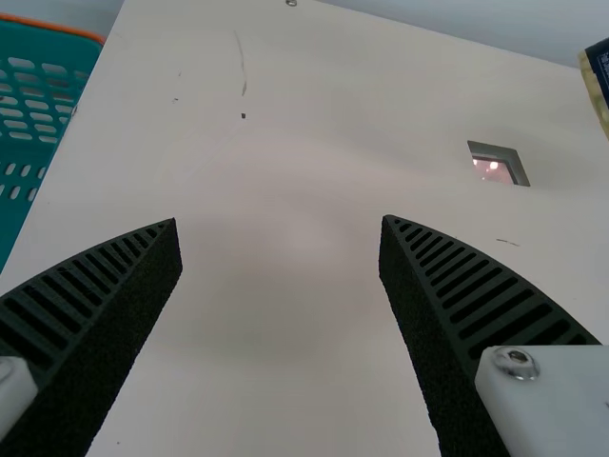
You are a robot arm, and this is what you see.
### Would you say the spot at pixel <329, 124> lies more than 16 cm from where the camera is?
Yes

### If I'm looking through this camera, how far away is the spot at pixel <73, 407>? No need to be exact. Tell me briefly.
The spot at pixel <73, 407> sits 8 cm from the camera.

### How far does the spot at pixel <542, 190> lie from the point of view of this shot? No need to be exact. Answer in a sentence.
The spot at pixel <542, 190> has a depth from the camera of 39 cm.

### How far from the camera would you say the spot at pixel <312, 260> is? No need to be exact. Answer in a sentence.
Measured from the camera, the spot at pixel <312, 260> is 28 cm away.

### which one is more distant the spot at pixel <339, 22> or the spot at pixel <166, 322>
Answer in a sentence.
Out of the spot at pixel <339, 22> and the spot at pixel <166, 322>, the one further from the camera is the spot at pixel <339, 22>.

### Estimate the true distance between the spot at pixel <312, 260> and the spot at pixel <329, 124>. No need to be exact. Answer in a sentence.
The distance from the spot at pixel <312, 260> to the spot at pixel <329, 124> is 15 cm.

